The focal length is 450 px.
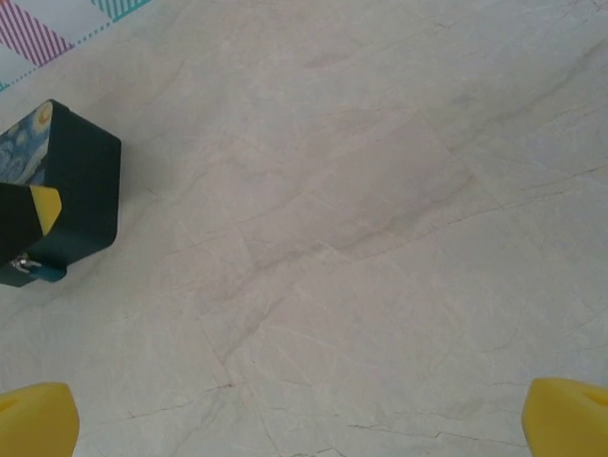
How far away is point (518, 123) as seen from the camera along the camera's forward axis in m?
0.26

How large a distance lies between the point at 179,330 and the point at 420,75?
0.25 m

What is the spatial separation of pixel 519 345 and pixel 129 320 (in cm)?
29.3

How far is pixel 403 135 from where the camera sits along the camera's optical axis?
0.952 feet

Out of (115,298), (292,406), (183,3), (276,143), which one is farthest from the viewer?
(183,3)

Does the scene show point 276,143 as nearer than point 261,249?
No

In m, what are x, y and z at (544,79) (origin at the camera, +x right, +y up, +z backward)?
(0.135, 0.084, -0.255)

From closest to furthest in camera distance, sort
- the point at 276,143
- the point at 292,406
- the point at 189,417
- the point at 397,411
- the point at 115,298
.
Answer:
the point at 397,411
the point at 292,406
the point at 189,417
the point at 276,143
the point at 115,298

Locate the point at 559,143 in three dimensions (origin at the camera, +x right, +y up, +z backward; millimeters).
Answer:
(135, 45, -240)

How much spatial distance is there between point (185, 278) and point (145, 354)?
2.67 inches

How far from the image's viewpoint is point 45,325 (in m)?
0.43

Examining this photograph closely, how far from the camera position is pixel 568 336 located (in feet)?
0.69

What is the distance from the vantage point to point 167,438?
31.2cm

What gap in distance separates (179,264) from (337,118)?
0.552 feet

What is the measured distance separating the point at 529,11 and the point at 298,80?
16.3 cm

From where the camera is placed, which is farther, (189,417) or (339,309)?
(189,417)

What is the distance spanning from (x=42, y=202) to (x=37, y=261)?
0.489ft

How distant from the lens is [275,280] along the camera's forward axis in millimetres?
306

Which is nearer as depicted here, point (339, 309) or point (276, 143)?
point (339, 309)

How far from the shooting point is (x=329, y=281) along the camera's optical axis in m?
0.28

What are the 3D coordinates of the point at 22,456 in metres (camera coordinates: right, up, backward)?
(-0.049, -0.040, -0.076)

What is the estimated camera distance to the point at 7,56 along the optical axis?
0.64 metres

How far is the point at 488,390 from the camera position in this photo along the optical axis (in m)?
0.22
